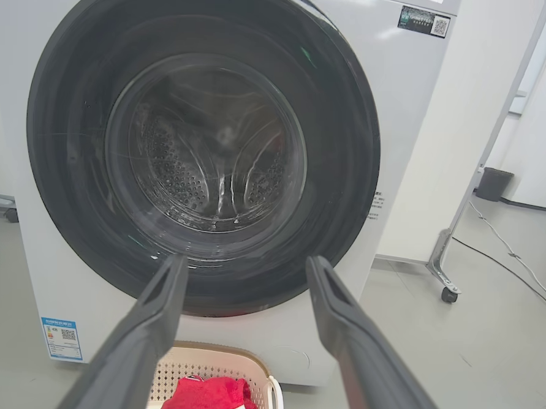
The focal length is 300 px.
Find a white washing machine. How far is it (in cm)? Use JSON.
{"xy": [212, 118], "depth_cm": 41.9}
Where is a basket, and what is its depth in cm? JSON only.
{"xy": [193, 359], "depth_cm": 52.3}
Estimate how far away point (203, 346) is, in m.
0.523
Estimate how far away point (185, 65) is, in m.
0.368
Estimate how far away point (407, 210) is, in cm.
105.8
